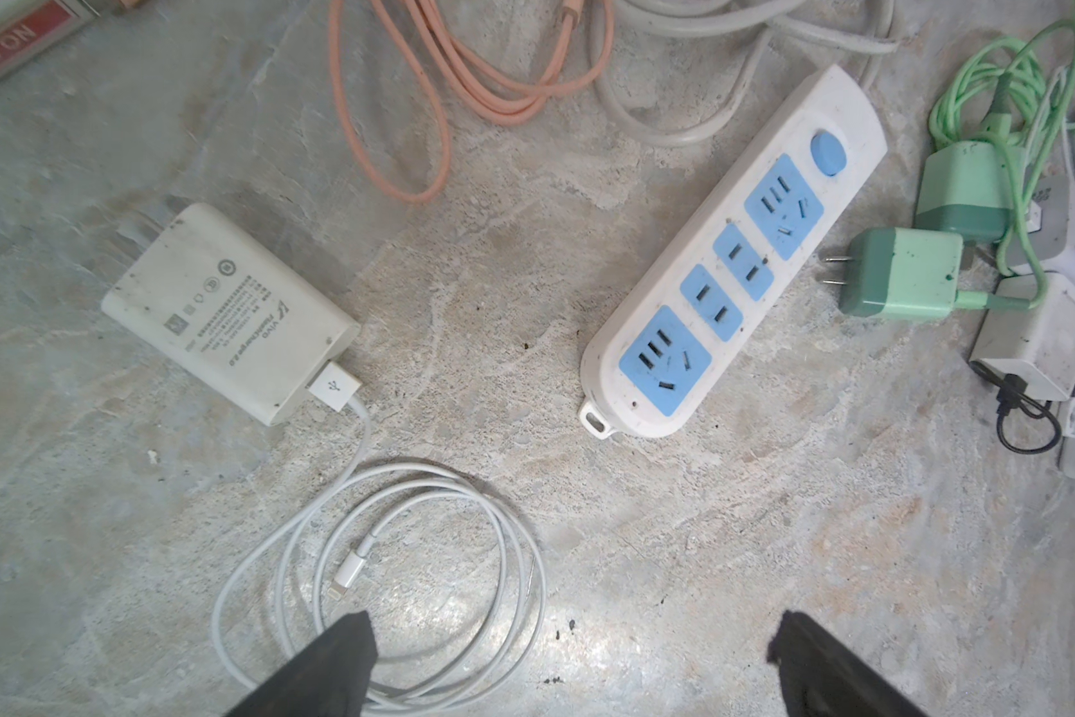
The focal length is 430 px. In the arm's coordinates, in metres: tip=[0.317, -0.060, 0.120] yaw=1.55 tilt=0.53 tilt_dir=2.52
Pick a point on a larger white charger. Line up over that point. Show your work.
Larger white charger: pixel (227, 312)
Going straight down, the gripper lands at: (504, 488)
Gap right in the picture ≈ -0.096 m
Gap up in the picture ≈ 0.071 m
Picture right, in the arm's axes = (cos(yaw), sin(yaw)) = (cos(1.55), sin(1.55)) = (0.021, 1.000)
Picture up, in the arm's axes = (-sin(yaw), cos(yaw)) = (-1.000, 0.021)
Move = gap right · picture right + gap up · picture up = -0.096 · (0.021, 1.000) + 0.071 · (-1.000, 0.021) = (-0.073, -0.095) m
Target = tip + move = (0.317, -0.060) + (-0.073, -0.095) = (0.244, -0.155) m
Distance to move = √((-0.073)² + (-0.095)²) = 0.120 m
Lined up before moving (within 0.02 m)? 0.120 ≥ 0.02, so no
